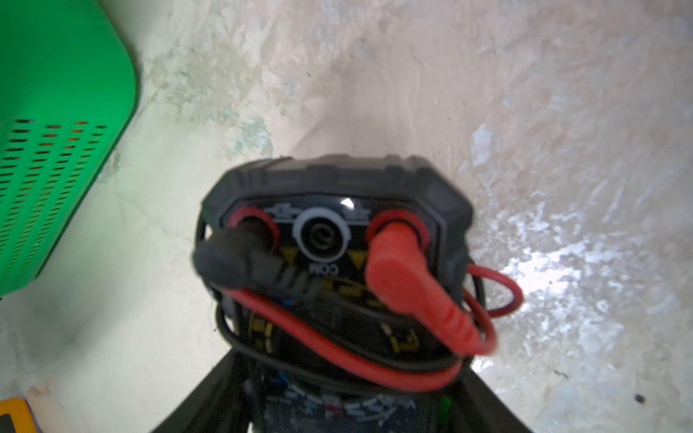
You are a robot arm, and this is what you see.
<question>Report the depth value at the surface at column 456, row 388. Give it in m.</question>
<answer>0.069 m</answer>
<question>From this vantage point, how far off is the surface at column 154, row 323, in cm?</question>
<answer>20.9 cm</answer>
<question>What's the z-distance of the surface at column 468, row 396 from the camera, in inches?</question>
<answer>2.5 in</answer>
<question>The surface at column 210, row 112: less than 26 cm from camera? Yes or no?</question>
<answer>yes</answer>
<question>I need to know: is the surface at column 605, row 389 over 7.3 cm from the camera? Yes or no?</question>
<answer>yes</answer>
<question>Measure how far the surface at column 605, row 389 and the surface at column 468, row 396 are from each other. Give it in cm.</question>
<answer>9.0 cm</answer>
